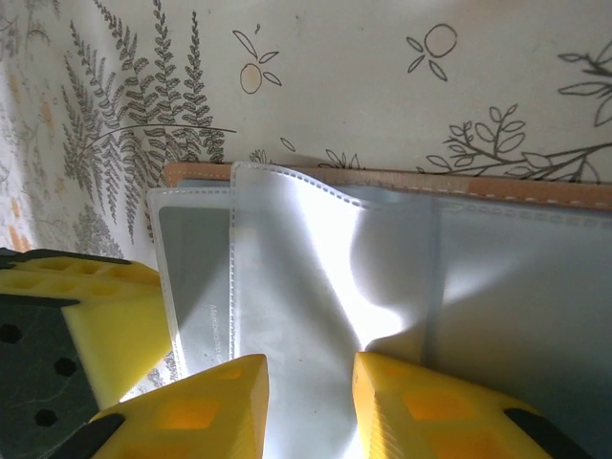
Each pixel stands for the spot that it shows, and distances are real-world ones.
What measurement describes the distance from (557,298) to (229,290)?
8.2cm

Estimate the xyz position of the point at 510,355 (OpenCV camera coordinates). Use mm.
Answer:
(38, 24, 70)

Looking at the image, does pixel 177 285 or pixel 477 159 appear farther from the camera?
pixel 177 285

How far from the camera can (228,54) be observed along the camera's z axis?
0.342 ft

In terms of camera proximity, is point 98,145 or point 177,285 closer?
point 177,285

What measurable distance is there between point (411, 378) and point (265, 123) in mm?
72

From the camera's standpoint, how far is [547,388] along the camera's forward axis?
0.067m

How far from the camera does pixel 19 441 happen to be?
0.109 meters

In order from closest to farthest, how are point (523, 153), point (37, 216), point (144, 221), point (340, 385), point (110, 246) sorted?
1. point (523, 153)
2. point (340, 385)
3. point (144, 221)
4. point (110, 246)
5. point (37, 216)

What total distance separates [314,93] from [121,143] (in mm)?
110

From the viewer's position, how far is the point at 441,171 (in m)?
0.073

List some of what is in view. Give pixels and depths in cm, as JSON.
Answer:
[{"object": "grey card", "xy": [196, 277], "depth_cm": 11.3}]

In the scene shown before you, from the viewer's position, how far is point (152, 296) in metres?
0.122

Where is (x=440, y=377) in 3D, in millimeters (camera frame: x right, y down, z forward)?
(26, 30, 75)

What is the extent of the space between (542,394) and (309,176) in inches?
2.63

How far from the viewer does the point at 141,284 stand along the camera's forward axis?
0.128m

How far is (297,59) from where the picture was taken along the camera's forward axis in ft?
0.291

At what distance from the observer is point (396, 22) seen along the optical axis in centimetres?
7.1
